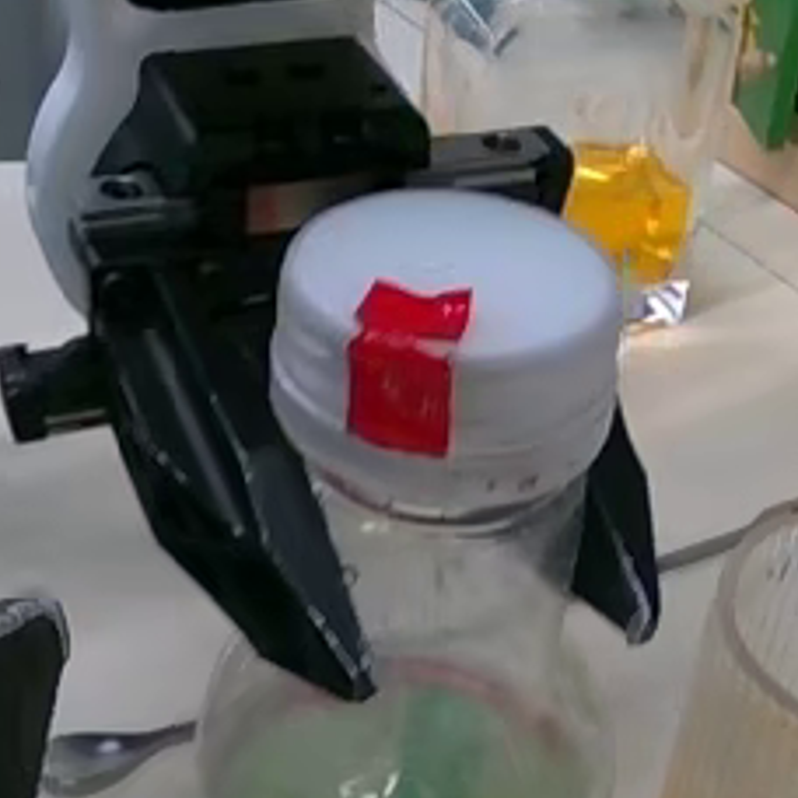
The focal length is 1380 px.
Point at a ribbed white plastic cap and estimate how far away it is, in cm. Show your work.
Position in the image: (488, 418)
Endpoints: (275, 339), (617, 362)
Size in the image = √((617 - 275)² + (362 - 339)²) = 343 px
Physical size ≈ 3.7 cm
Distance from the camera = focal length · physical size / size in the image = 1380 · 3.7 / 343 = 14.9 cm
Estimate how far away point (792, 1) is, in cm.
52.7
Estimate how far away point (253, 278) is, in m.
0.20
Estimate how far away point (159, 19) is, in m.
0.20
